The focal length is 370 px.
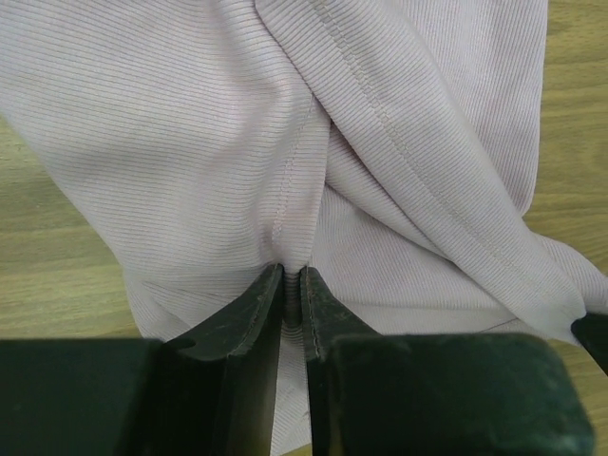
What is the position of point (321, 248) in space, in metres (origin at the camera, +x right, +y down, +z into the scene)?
(0.007, 0.007, 0.168)

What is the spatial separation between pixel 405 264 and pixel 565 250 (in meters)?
0.083

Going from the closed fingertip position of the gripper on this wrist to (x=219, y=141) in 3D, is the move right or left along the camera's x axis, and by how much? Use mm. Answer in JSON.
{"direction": "left", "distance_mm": 26}

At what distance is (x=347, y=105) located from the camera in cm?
14.2

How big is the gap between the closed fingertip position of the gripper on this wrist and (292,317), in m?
0.018

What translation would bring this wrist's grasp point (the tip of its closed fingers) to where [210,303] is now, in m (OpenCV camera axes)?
(-0.035, 0.013, 0.008)

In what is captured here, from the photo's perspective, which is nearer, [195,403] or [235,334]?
[195,403]

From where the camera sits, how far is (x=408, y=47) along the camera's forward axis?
0.137 m

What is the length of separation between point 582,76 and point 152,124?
215mm

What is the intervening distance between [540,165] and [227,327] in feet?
0.630

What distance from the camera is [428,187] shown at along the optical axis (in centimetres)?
15.5

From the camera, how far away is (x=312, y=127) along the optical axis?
14.7 centimetres

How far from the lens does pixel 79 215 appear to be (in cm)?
15.5

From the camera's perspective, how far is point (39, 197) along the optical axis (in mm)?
150

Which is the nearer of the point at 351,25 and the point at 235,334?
the point at 235,334

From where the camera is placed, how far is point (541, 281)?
0.568 feet

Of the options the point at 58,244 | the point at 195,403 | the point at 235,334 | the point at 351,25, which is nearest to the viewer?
the point at 195,403

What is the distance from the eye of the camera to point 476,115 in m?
0.172

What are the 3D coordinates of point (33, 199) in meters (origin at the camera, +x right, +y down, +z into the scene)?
(-0.111, -0.014, 0.150)

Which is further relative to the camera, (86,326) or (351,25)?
(86,326)

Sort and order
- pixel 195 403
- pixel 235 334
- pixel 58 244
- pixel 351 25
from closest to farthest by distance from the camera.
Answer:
pixel 195 403 → pixel 235 334 → pixel 351 25 → pixel 58 244

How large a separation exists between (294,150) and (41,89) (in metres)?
0.089

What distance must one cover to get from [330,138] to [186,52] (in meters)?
0.063

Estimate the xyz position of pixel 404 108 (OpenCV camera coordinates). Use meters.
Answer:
(0.038, -0.048, 0.143)

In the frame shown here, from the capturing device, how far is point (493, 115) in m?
0.173

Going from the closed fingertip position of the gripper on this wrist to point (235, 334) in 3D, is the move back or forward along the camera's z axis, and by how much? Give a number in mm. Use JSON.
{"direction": "back", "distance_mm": 69}

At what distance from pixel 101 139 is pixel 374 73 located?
0.333 feet
